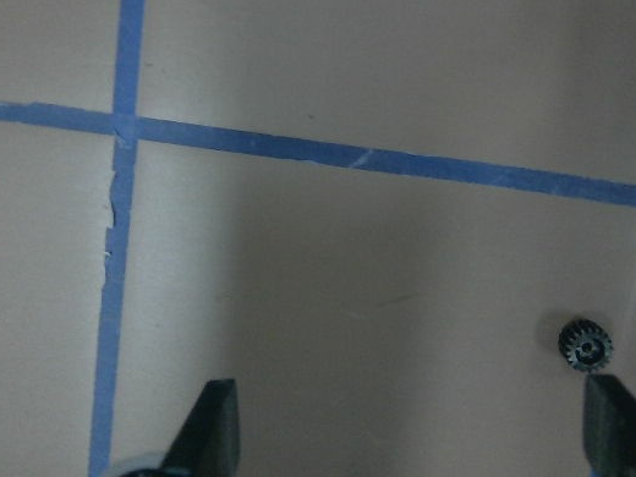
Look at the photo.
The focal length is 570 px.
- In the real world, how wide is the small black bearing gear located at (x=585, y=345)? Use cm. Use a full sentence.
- For the small black bearing gear located at (x=585, y=345), the width is 2.5 cm.
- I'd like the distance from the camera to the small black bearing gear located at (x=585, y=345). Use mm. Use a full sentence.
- The z-distance from the camera to the small black bearing gear located at (x=585, y=345) is 261 mm.
